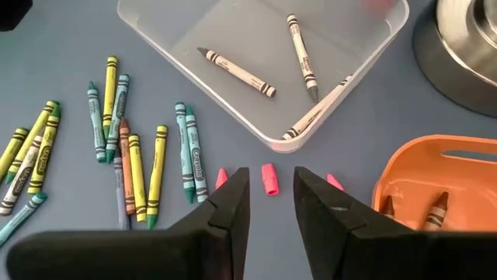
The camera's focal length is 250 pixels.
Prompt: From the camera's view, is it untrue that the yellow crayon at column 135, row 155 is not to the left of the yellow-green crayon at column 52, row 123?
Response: no

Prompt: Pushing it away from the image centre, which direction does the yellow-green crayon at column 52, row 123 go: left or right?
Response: left

